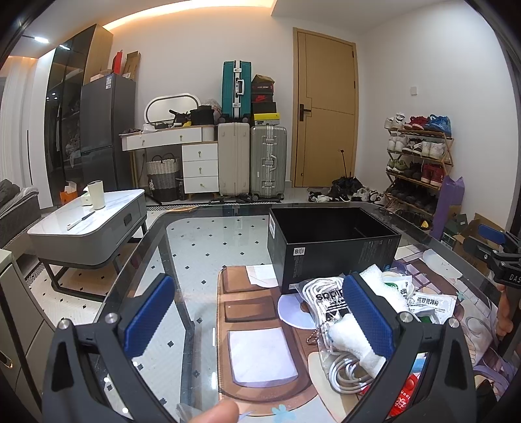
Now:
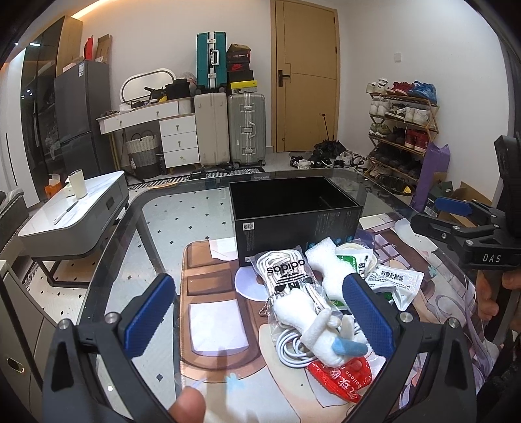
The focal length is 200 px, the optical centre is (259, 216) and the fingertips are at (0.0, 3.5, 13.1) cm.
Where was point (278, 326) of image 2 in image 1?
[329, 354]
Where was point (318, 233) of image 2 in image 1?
[361, 260]
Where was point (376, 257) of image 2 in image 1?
[413, 284]
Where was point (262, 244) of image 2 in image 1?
[308, 271]
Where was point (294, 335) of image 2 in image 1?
[347, 361]
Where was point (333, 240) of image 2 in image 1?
[378, 267]
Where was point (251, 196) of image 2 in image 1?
[294, 222]
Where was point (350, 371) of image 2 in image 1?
[405, 390]
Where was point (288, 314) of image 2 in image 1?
[346, 339]
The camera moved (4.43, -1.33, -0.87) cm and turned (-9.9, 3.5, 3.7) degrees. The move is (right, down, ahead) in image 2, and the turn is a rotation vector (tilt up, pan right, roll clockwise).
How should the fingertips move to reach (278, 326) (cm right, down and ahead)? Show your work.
In image 1: (329, 354)
Lens distortion: too large to triangulate
Estimated depth ≈ 18.5 cm
Right of the camera ≈ 2.0 cm
Down from the camera ≈ 11.5 cm
Offset = (right, down, depth) - fingertips = (2.0, 11.5, 18.5) - (0.0, 3.5, 13.1) = (2.0, 8.0, 5.4) cm
Between the fingers? no
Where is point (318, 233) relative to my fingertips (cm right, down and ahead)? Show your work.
In image 1: (361, 260)
Lens distortion: too large to triangulate
Estimated depth ≈ 25.9 cm
Right of the camera ≈ 7.9 cm
Down from the camera ≈ 2.2 cm
Offset = (right, down, depth) - fingertips = (7.9, 2.2, 25.9) - (0.0, 3.5, 13.1) = (7.9, -1.3, 12.8) cm
Between the fingers? no
